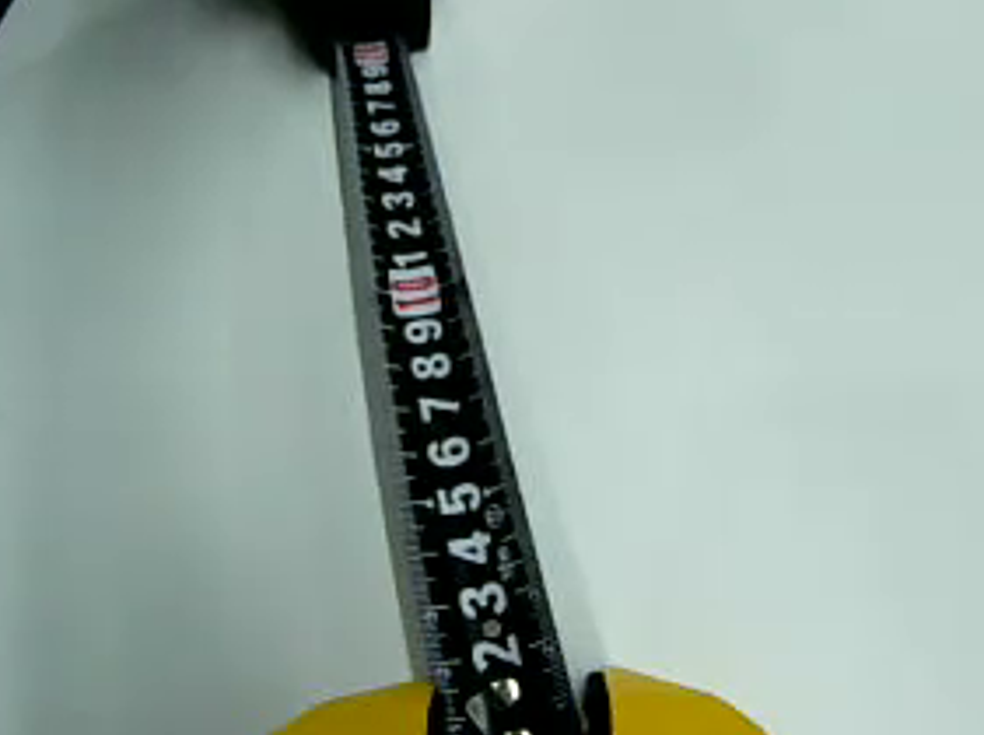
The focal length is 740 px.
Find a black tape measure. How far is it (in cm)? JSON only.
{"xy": [477, 603], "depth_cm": 12.6}
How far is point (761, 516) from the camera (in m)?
0.144
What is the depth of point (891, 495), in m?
0.144
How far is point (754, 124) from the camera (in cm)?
20.8
